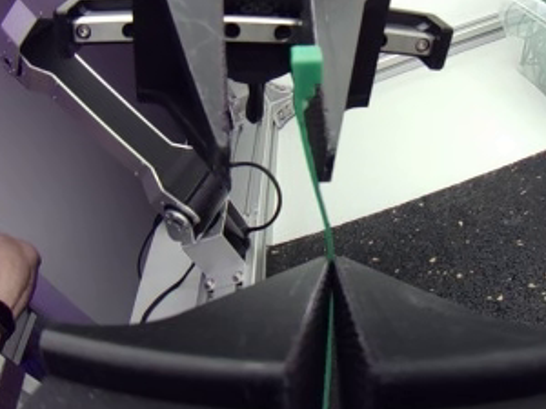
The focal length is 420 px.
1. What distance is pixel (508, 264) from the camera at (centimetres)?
I'd say 34.5 cm.
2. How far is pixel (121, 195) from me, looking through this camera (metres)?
The depth is 1.872 m.
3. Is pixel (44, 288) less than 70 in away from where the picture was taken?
Yes
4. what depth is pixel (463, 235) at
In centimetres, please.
Maybe 39.6 cm.
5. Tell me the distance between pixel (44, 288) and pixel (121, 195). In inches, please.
Close to 25.4 in.
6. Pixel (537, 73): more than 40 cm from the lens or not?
Yes
